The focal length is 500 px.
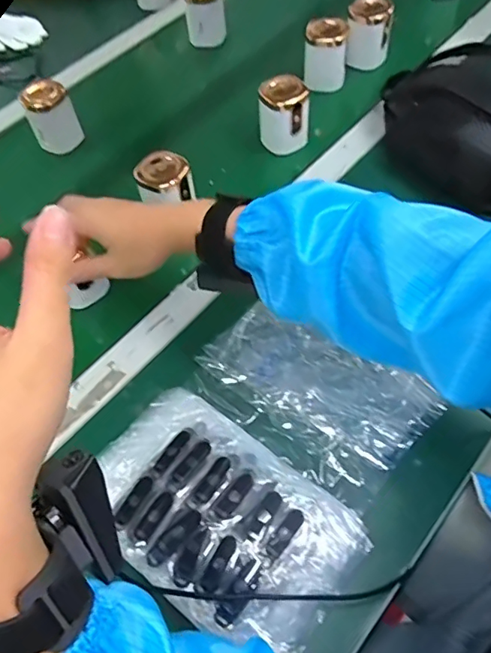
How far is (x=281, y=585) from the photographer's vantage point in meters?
0.35

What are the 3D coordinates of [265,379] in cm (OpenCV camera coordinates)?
(1.9, 5.1, 47.4)

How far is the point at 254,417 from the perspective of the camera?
44.9 centimetres

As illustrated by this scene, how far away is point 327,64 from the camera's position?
0.72 m

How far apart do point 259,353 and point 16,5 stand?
90.9cm

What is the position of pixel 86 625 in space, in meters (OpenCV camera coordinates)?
(-0.069, 0.131, 0.213)

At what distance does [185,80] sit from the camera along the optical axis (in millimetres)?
1051

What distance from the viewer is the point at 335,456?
431mm

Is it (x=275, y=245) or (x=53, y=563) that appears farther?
(x=275, y=245)

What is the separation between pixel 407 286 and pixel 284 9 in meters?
0.92

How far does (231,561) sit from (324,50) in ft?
2.16

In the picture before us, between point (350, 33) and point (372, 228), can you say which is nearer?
point (372, 228)

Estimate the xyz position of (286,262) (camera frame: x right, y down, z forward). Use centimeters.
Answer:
(3.1, -4.8, 38.2)

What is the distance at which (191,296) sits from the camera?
0.55 m

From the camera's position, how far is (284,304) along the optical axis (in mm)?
397

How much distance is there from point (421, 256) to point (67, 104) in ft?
1.84

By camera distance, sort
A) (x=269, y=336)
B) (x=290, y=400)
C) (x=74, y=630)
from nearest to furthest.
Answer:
(x=74, y=630) → (x=290, y=400) → (x=269, y=336)

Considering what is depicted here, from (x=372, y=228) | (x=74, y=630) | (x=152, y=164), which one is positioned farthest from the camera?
(x=152, y=164)

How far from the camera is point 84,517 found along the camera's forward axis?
24.2cm

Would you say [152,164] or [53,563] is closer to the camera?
[53,563]

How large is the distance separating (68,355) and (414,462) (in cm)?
32.2

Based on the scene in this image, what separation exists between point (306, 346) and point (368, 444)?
112mm

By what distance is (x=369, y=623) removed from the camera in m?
0.40
